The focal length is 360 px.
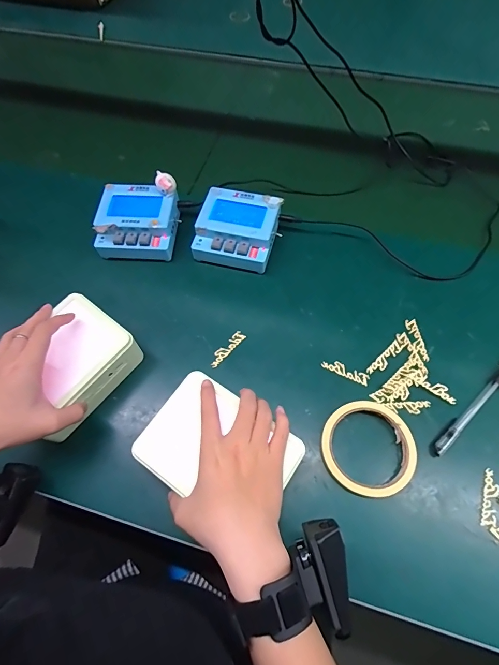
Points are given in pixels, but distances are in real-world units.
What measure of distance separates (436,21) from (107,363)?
1.027 m

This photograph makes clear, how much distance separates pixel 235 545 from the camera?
0.884 feet

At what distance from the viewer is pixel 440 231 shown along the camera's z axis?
0.530 meters

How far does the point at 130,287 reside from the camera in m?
0.491

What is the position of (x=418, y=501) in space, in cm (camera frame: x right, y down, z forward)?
(16.9, 17.0, 36.4)

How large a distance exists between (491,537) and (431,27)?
1005 mm

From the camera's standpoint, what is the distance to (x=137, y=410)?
419 mm

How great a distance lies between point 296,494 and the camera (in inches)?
14.56

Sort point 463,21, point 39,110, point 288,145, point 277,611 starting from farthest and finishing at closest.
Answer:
point 463,21, point 39,110, point 288,145, point 277,611

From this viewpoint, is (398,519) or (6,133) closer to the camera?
(398,519)

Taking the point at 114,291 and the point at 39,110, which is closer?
the point at 114,291

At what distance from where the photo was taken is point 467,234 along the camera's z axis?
52.6cm

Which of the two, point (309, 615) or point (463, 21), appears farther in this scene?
point (463, 21)

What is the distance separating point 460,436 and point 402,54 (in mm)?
783

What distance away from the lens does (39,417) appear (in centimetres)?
32.9

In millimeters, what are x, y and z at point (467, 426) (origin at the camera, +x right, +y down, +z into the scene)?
(233, 101, 389)

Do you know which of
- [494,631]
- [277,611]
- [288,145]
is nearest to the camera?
[277,611]

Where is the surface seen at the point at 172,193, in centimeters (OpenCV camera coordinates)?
(-10.5, -18.8, 48.7)

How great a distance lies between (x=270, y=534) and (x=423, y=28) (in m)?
1.050

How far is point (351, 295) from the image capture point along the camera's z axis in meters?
0.470

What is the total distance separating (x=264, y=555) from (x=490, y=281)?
1.432 feet

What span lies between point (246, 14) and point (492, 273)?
0.838 m

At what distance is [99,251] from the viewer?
491mm
